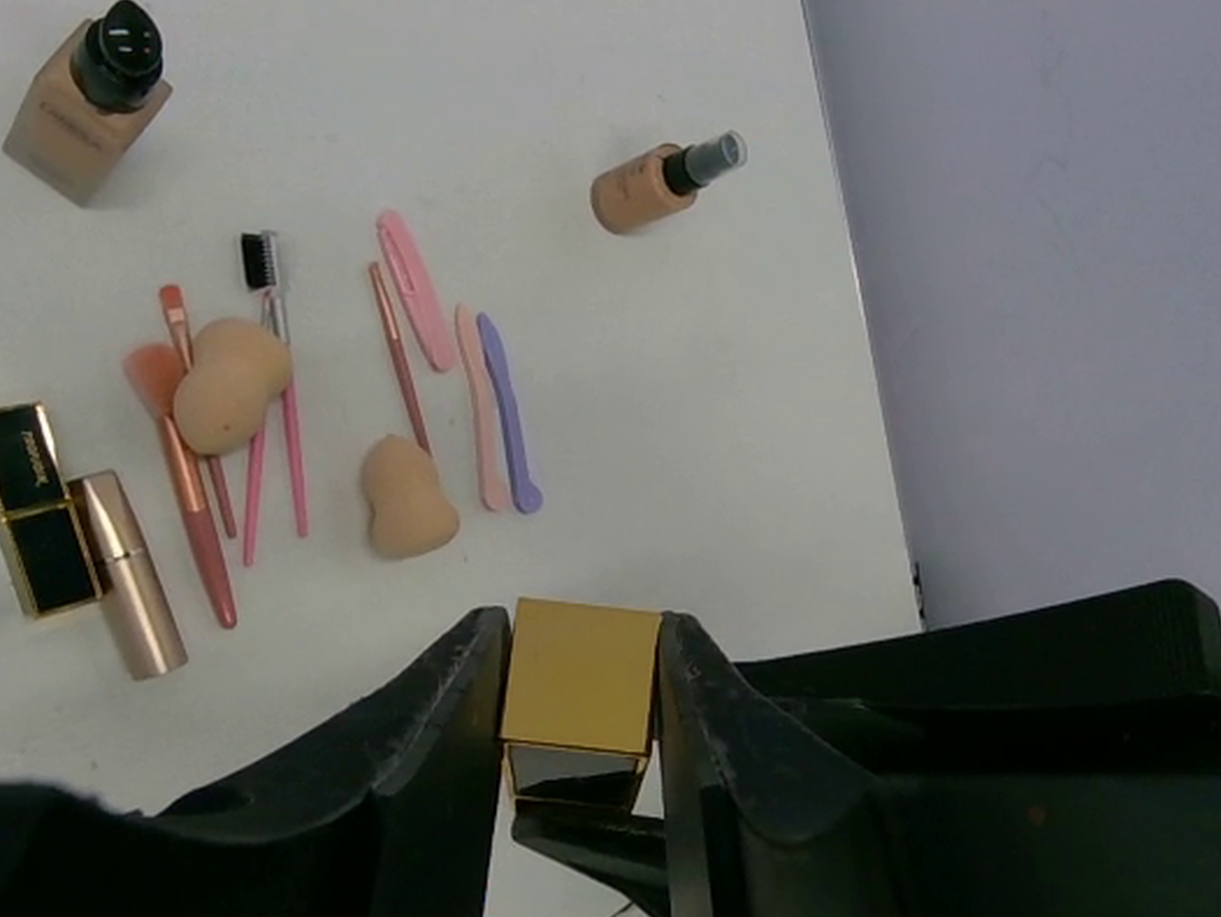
how far apart the tan bottle seen at (98, 94) and the smaller bottle seen at (655, 184)
Measure in centimeters. No need to be exact. Use a full sentence. Answer: distance from the tan bottle seen at (98, 94) to the smaller bottle seen at (655, 184) is roughly 28 centimetres
What would you say the width of the smaller bottle seen at (655, 184) is in centimeters? No need to be exact. Use a full sentence. Answer: Width-wise, the smaller bottle seen at (655, 184) comes in at 3 centimetres.
